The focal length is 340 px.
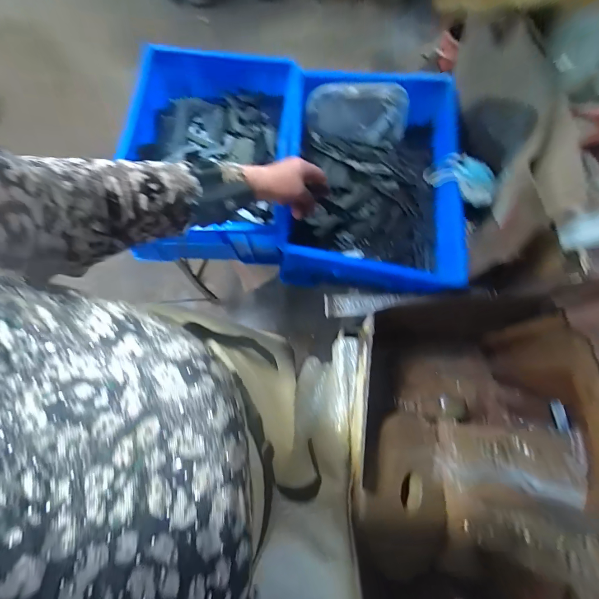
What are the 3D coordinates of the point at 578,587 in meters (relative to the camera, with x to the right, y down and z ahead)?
(0.288, 0.297, 0.348)

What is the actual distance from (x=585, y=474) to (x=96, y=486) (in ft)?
1.463

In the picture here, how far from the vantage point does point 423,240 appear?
62.4 centimetres

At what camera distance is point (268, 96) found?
0.754m

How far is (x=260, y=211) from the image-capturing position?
2.076 ft

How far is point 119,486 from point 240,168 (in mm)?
374

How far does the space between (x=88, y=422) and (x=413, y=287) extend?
507mm

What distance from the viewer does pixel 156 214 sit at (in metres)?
0.362

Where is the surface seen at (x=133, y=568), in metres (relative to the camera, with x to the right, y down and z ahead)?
(-0.073, 0.118, 0.148)

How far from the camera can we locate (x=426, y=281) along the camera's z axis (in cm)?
53.8

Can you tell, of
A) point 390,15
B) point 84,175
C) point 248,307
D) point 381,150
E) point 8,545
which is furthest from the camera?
point 390,15

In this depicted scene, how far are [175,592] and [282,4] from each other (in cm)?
244.4

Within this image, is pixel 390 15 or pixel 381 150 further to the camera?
pixel 390 15

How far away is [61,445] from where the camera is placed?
5.59 inches

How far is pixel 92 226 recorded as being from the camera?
0.998ft

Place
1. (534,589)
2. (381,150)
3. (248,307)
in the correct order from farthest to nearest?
(248,307)
(381,150)
(534,589)

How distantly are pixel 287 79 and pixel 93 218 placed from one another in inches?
23.63

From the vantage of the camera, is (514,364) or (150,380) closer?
(150,380)

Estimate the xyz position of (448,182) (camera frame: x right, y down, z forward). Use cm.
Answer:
(25.4, -20.0, 57.7)

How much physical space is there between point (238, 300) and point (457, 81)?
2.912 feet

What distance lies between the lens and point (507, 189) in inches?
17.22

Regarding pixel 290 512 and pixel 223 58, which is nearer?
pixel 290 512

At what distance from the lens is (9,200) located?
0.656 feet
